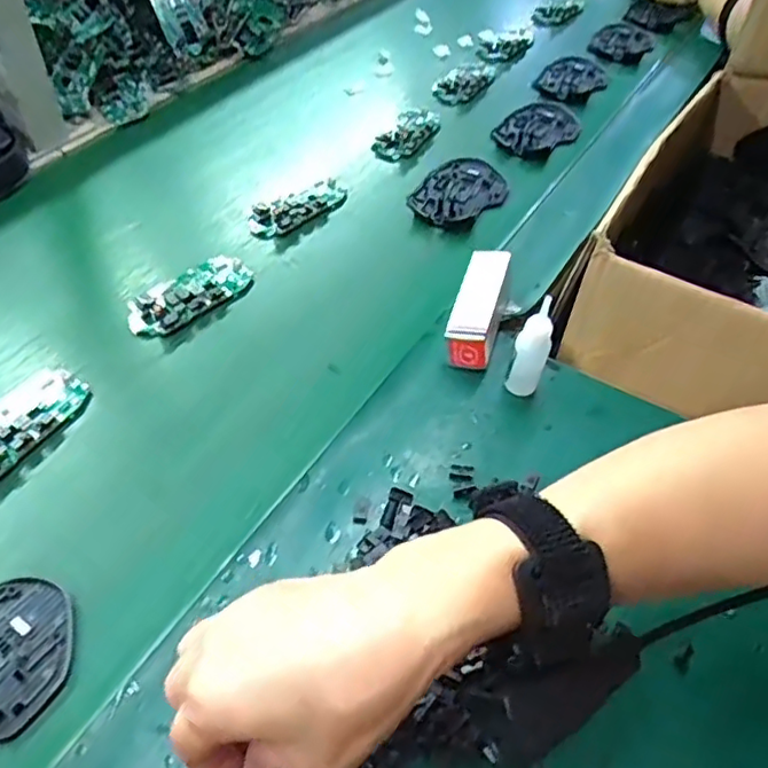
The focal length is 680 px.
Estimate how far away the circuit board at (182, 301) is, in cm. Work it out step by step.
Edges: (129, 330), (246, 266)
True size ≈ 10.0 cm
Apparent size = √((246 − 129)² + (330 − 266)²) = 133 px
Depth = focal length × true size ÷ apparent size = 680 × 10.0 ÷ 133 = 51.1 cm
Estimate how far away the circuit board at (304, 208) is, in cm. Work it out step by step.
Edges: (249, 227), (348, 192)
True size ≈ 9.3 cm
Apparent size = √((348 − 249)² + (227 − 192)²) = 105 px
Depth = focal length × true size ÷ apparent size = 680 × 9.3 ÷ 105 = 60.2 cm
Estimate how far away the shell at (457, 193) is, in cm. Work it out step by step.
Edges: (415, 216), (495, 169)
True size ≈ 8.7 cm
Apparent size = √((495 − 415)² + (216 − 169)²) = 93 px
Depth = focal length × true size ÷ apparent size = 680 × 8.7 ÷ 93 = 63.6 cm
